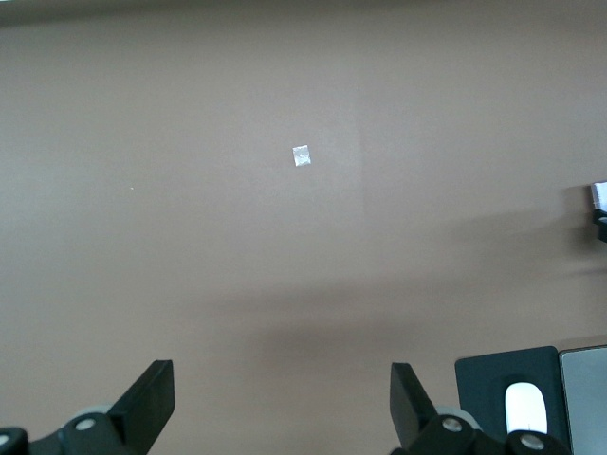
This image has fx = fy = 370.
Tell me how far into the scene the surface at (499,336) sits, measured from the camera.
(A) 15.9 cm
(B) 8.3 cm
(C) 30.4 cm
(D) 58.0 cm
(D)
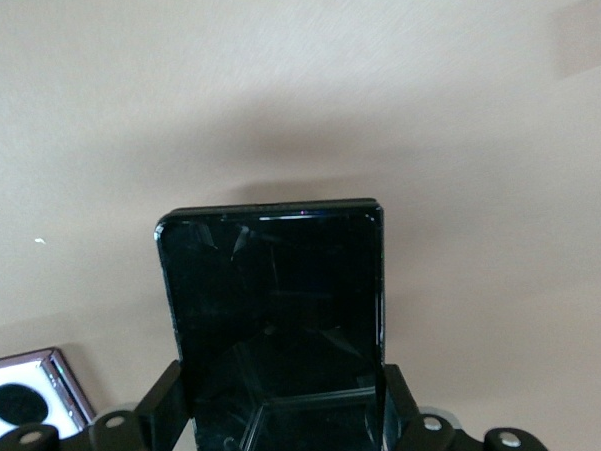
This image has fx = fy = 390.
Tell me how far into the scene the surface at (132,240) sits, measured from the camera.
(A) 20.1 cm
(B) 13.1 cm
(A)
